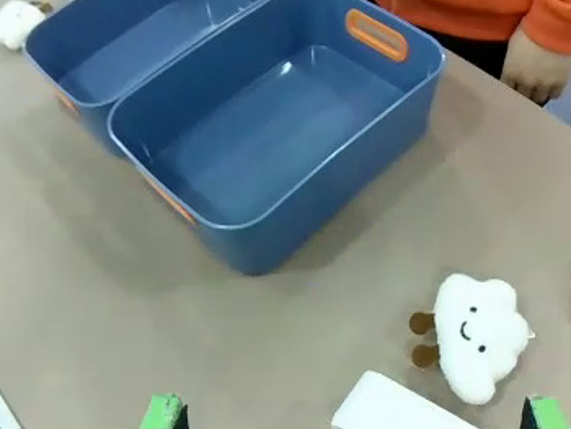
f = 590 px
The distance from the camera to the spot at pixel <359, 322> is forty-nine centimetres.
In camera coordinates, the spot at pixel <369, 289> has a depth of fifty-one centimetres.
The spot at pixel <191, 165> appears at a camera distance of sixty centimetres.
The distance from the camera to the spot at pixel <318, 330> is forty-nine centimetres.
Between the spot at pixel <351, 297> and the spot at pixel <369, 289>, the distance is two centimetres.
